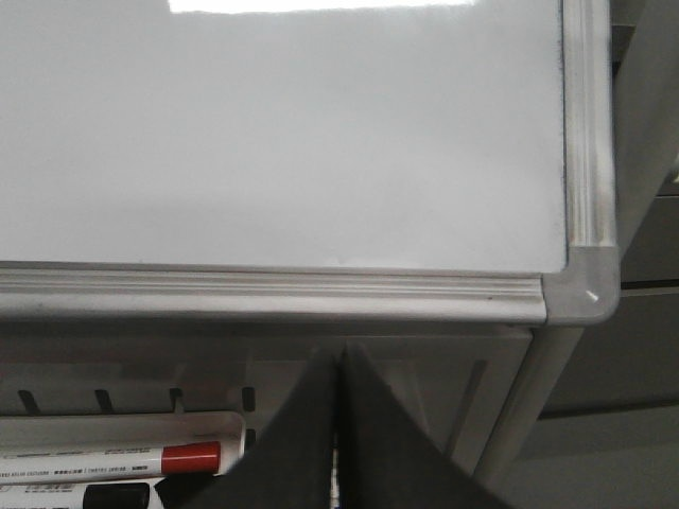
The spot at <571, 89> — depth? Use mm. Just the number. 212
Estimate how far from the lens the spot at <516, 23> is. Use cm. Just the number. 21.2
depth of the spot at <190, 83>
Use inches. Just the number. 7.8
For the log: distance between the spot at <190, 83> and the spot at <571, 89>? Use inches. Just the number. 5.9
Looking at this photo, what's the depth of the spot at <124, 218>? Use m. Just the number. 0.193
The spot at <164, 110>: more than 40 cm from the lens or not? No.
